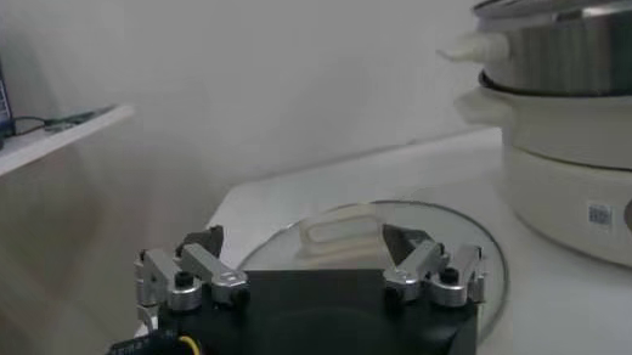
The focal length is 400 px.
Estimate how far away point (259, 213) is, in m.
0.619
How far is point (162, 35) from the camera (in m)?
0.734
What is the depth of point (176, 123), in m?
0.778
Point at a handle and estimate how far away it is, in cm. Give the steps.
Location: (365, 237)
Opposite edges: (301, 235), (381, 223)
Apparent size = √((381 - 301)² + (235 - 223)²) = 81 px
Real size ≈ 8.2 cm
Distance = focal length · real size / apparent size = 400 · 8.2 / 81 = 40.5 cm
